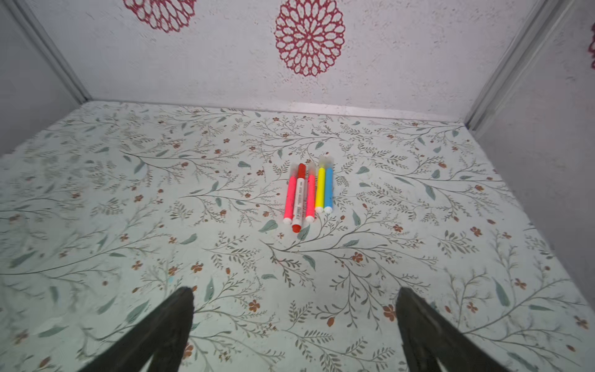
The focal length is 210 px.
Tell me if point (49, 157) is nearer to the camera than 200 millimeters. Answer yes or no.
no
How far away does the red cap seen at (301, 169) sit from the point where this was shot? Report lengths in millimeters.
Roughly 425 millimeters.
Distance of point (52, 245) from camera < 800 millimeters? Answer yes or no.
yes
Okay, how far behind point (381, 347) does point (234, 181) sit? Report lengths in millimeters.
Estimated 176 millimeters.
Find the distance between point (59, 321) and the camera. Report lengths in millimeters.
About 270 millimeters from the camera.
Give the depth of point (312, 189) relative to the camera. Report lengths in millimeters.
Point (312, 189) sits about 392 millimeters away.
What's the distance between the red cap seen at (301, 169) and point (447, 147)? Report lengths in millimeters.
352 millimeters
Estimate the camera's range to point (447, 147). Report lengths in millimeters.
It's roughly 484 millimeters from the lens.
